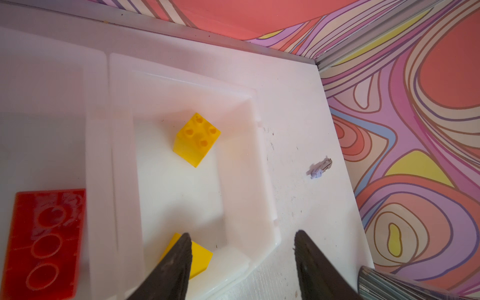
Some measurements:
In top-left-origin pixel coordinates, would checking whether the y of the cube at (196, 139) exceeds the y of the red brick at (44, 241) return true?
1: no
2: yes
Answer: 1
If the picture loses rows of pixels from its bottom, does the red brick at (44, 241) outlast the cube at (196, 139)?
1: yes
2: no
Answer: 2
To push the cube at (196, 139) away from the red brick at (44, 241), should I put my hand on the left or right side of the cube at (196, 139), as seen from the camera?
1: right
2: left
Answer: 2
If a gripper meant to grasp the leftmost of the red brick at (44, 241) or the cube at (196, 139) in the image slipped onto the other one, which did it end up grasping?
1: the red brick
2: the cube
Answer: 2
